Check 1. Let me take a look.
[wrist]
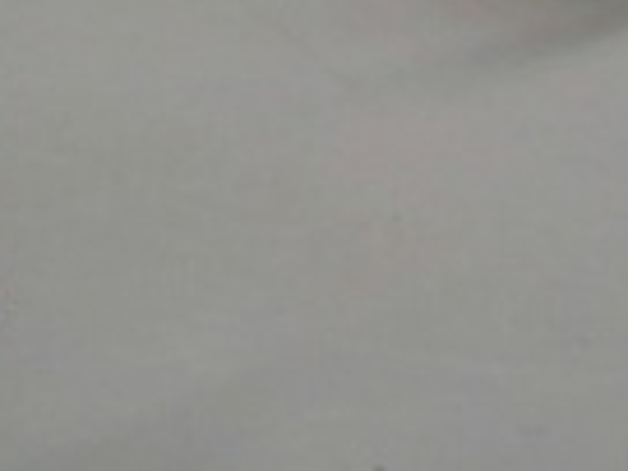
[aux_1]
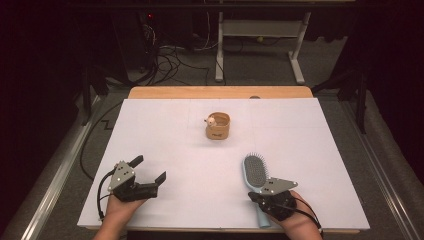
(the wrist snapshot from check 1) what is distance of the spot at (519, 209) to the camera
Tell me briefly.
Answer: The spot at (519, 209) sits about 22.0 cm away.
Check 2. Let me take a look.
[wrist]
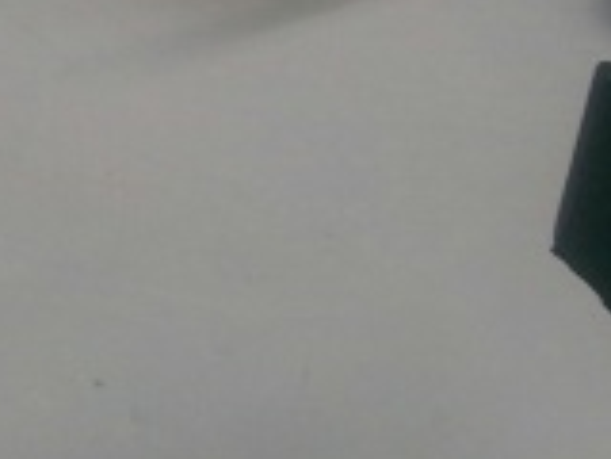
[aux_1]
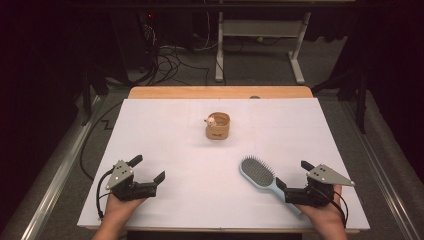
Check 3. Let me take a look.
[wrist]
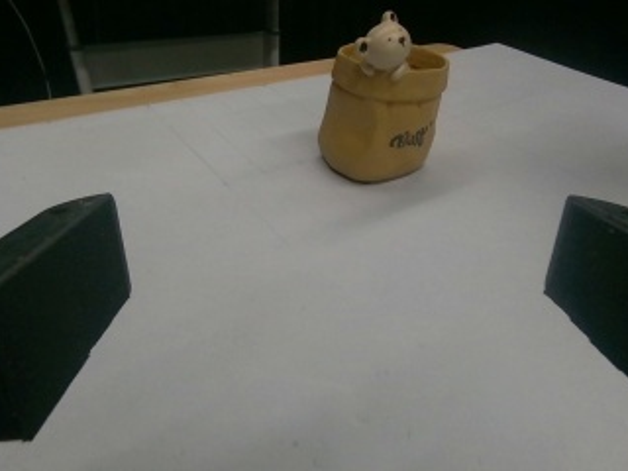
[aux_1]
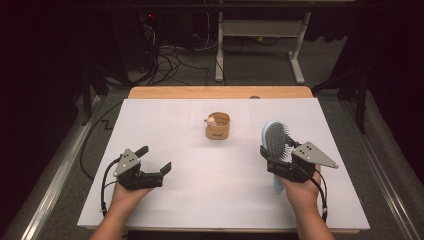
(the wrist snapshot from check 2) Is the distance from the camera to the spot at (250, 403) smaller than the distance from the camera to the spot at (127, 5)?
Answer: Yes
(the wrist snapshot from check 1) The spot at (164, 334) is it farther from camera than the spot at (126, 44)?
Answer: No
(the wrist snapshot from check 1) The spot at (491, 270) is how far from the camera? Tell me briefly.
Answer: Looks like 20.5 cm.
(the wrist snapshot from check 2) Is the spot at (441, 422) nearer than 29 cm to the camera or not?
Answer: Yes
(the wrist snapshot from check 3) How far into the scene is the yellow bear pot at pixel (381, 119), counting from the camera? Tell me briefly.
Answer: Depth: 27.1 cm.
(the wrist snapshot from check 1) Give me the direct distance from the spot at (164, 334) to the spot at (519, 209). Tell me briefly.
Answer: My estimate is 8.2 cm.
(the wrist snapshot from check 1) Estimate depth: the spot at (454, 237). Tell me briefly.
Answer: I'd estimate 21.3 cm.
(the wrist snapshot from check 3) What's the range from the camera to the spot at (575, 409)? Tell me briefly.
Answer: That's 17.5 cm.
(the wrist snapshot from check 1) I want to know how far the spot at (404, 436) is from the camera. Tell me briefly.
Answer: About 17.4 cm.
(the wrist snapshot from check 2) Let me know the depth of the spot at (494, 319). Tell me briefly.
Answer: Around 20.6 cm.
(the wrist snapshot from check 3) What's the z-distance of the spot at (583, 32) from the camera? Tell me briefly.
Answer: About 112.8 cm.
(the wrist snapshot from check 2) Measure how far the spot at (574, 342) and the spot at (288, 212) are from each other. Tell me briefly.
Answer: That's roughly 7.0 cm.
